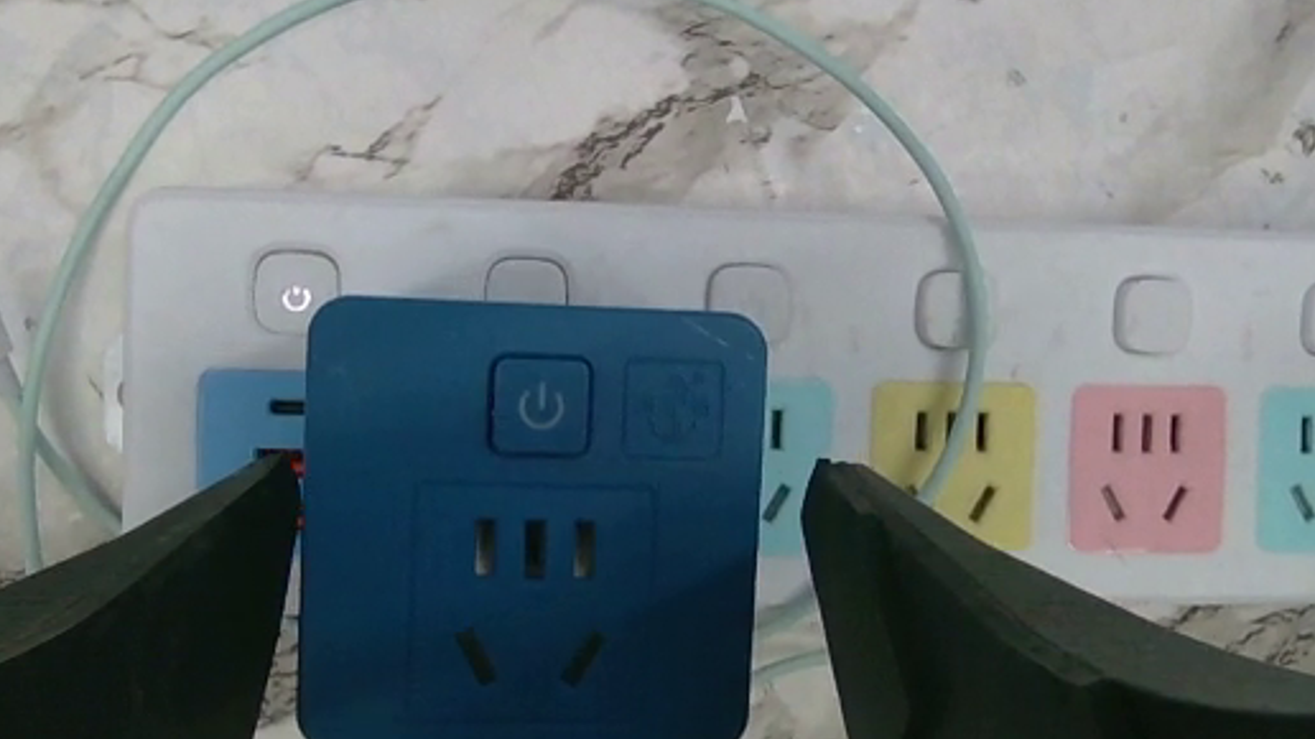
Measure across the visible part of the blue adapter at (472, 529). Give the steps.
Actual size ~ 5.7 cm
Endpoints: (307, 522), (755, 542)
Size in pixels = sqrt((755 - 307)**2 + (542 - 522)**2) = 448 px
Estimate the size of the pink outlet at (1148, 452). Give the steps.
Actual size ~ 3.4 cm
Endpoints: (1148, 386), (1148, 551)
Size in pixels = 551 - 386 = 165 px
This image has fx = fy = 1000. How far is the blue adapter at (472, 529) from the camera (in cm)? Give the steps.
Depth = focal length * actual size / size in pixels = 1000 * 5.7 / 448 = 12.7 cm
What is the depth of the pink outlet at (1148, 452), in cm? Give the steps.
Depth = focal length * actual size / size in pixels = 1000 * 3.4 / 165 = 20.6 cm
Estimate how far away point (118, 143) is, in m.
0.205
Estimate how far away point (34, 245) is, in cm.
20.4
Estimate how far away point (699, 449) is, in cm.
12.9
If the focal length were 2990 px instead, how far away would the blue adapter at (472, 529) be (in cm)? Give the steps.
Depth = focal length * actual size / size in pixels = 2990 * 5.7 / 448 = 38.0 cm
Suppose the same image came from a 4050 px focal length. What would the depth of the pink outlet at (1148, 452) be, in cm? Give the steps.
Depth = focal length * actual size / size in pixels = 4050 * 3.4 / 165 = 83.5 cm
